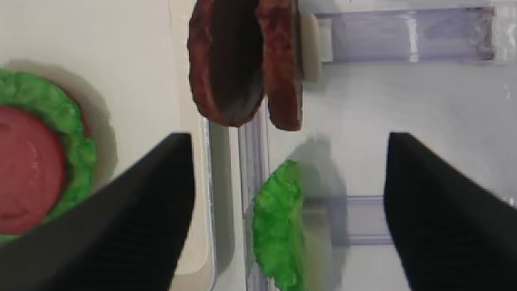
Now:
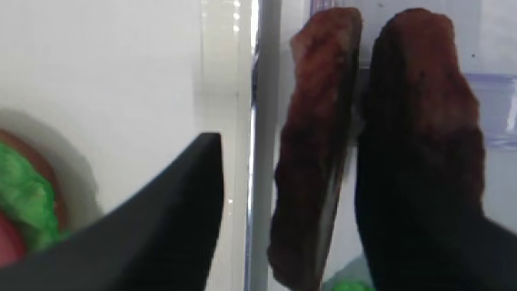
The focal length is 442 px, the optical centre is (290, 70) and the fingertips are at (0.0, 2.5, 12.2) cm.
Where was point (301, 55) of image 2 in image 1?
out of view
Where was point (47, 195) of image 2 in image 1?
[75, 111]
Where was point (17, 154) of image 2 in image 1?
[55, 86]
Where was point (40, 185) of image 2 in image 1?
[70, 106]
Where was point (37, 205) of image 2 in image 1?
[69, 119]
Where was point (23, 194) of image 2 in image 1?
[60, 113]
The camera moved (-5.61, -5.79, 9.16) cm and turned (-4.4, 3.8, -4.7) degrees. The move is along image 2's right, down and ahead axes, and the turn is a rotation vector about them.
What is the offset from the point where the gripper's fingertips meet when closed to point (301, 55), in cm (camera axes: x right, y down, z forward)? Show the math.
In image 1: out of view, so can't triangulate
Depth ≈ 11.5 cm
Right of the camera = (x - centre x) · depth / focal length = (301 - 290) · 11.5 / 442 = 0.3 cm
Down from the camera = (y - centre y) · depth / focal length = (55 - 70) · 11.5 / 442 = -0.4 cm
Offset = (right, down, depth) - fingertips = (0.3, -0.4, 11.5) - (0.0, 2.5, 12.2) = (0.3, -2.9, -0.7) cm
Between the fingers? no
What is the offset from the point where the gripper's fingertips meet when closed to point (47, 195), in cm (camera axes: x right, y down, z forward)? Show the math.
In image 1: (75, 111)
Lens distortion: small
With the camera's turn undone = (75, 111) rotated by (4.4, -3.8, 4.7) degrees = (37, 58)
Parallax in y = 58 - 195 = -137 px
Pixels from centre = 58 - 70 = -12 px
Depth = (focal length · move down - pixels from centre · move ahead) / parallax = (442 · (-5.79) - (-12) · 9.16) / (-137) = (-2559.18 - (-109.92)) / (-137) = -2449.26 / (-137) = 17.9 cm
Right of the camera ≈ -9.7 cm
Down from the camera ≈ 5.0 cm
Offset = (right, down, depth) - fingertips = (-9.7, 5.0, 17.9) - (0.0, 2.5, 12.2) = (-9.7, 2.5, 5.7) cm
Between the fingers? no
